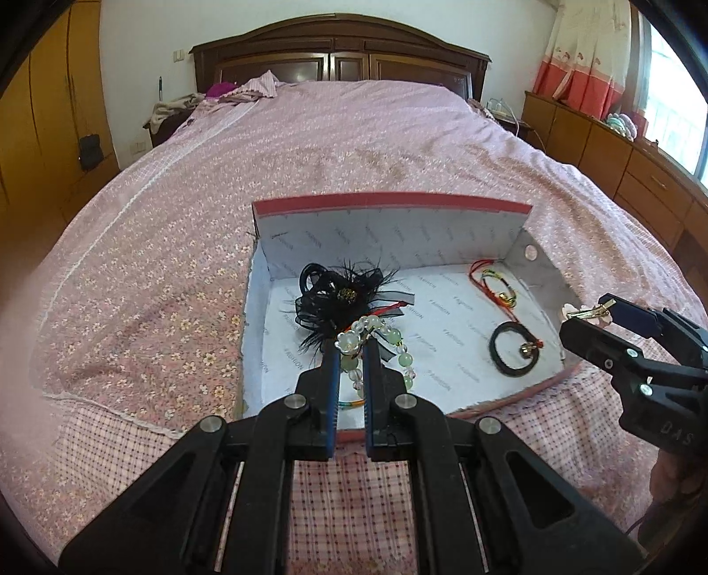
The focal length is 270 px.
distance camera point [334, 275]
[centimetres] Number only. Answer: 20.9
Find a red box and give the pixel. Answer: [389, 205]
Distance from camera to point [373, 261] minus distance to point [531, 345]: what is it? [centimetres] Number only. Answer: 6.6
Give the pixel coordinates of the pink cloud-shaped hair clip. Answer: not visible
